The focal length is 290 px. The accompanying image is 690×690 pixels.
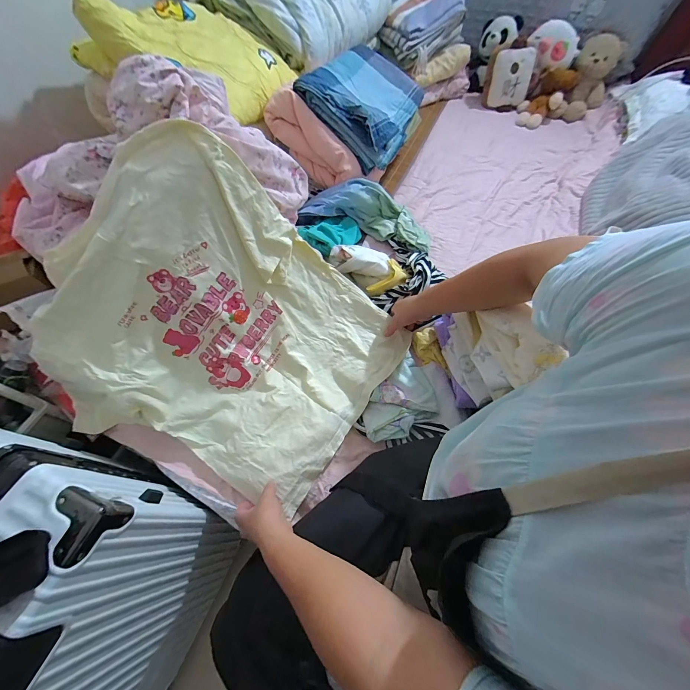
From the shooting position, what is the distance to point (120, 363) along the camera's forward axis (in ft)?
1.676

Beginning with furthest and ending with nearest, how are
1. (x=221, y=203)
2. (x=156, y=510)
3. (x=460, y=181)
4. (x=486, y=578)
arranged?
(x=460, y=181) → (x=221, y=203) → (x=156, y=510) → (x=486, y=578)

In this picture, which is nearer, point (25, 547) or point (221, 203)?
point (25, 547)

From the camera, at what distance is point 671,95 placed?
96.4 centimetres

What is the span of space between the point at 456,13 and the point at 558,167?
668mm

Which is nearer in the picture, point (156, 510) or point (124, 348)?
point (156, 510)

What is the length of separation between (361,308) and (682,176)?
789 mm

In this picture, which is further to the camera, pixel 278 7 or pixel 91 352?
pixel 278 7

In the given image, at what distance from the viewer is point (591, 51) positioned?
1138 millimetres

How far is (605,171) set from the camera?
0.902 meters

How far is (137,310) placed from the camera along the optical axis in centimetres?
50.6

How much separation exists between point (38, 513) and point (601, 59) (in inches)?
79.90

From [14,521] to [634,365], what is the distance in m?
0.565

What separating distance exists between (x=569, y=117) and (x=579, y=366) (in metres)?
1.563

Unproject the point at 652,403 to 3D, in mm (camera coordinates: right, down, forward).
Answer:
(186, 35, 178)

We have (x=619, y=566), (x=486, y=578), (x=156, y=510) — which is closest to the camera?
(x=619, y=566)

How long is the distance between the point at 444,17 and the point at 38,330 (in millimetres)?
1558

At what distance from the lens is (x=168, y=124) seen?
0.452 meters

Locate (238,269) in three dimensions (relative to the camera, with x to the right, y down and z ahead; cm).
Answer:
(-19.8, -14.1, 55.0)

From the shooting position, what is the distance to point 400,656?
22.9cm

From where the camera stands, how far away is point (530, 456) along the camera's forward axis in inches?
9.13

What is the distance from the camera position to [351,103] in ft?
2.425

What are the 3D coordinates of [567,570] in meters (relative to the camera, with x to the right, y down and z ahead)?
(0.137, 0.139, 0.181)
